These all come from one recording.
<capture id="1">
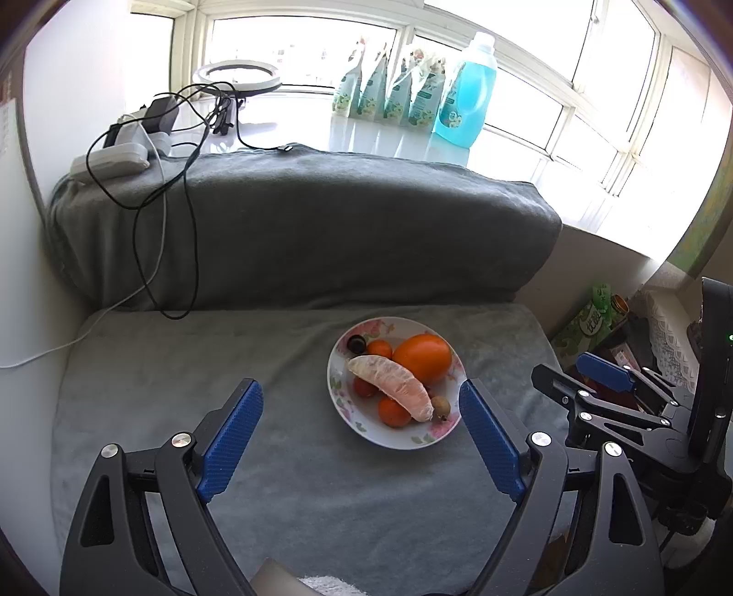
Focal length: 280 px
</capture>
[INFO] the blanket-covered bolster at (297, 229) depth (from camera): 32.3 cm
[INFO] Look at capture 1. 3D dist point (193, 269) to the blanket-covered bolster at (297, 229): 15.8 cm
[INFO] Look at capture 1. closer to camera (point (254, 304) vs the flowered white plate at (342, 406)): The flowered white plate at (342, 406)
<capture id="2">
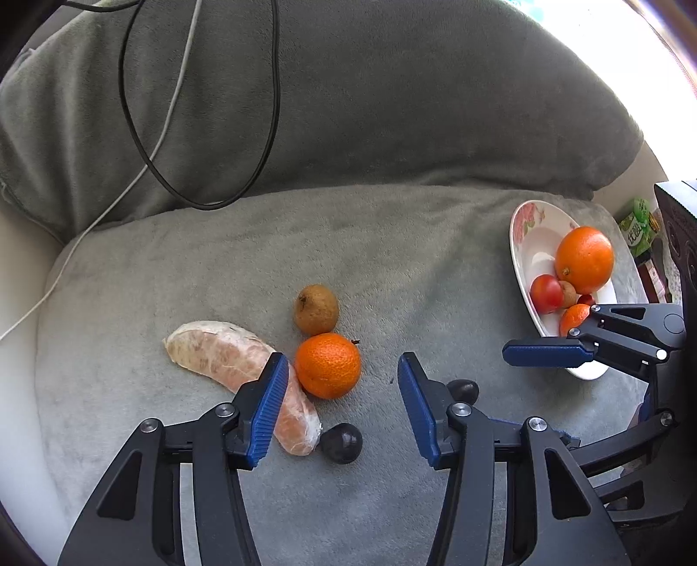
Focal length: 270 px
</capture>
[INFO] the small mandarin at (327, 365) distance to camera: 13.1 cm
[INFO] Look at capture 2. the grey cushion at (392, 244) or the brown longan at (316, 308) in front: The brown longan
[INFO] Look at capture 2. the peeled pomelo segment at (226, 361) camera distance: 13.5 cm
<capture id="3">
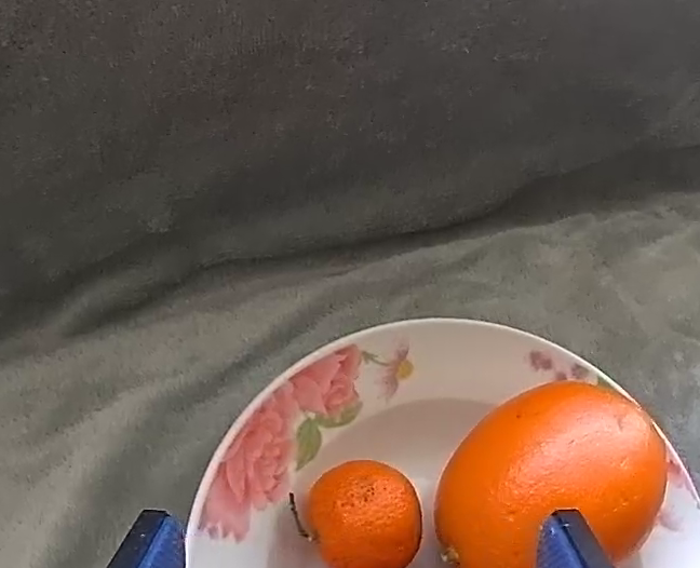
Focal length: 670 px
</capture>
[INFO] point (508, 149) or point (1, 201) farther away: Point (508, 149)
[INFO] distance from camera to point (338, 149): 23.8 cm
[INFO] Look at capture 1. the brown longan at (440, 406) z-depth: 30.0 cm
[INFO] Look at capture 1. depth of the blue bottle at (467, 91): 47.2 cm
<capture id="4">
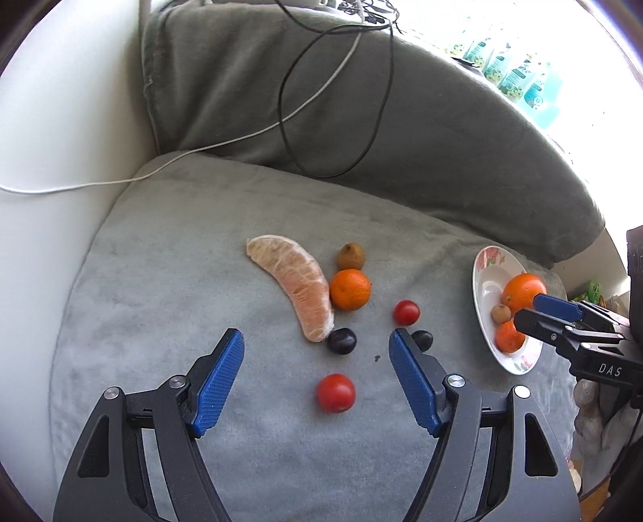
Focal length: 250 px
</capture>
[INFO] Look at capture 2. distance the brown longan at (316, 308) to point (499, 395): 14.3 cm
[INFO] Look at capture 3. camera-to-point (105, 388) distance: 21.6 cm
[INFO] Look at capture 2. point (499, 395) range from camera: 15.9 cm
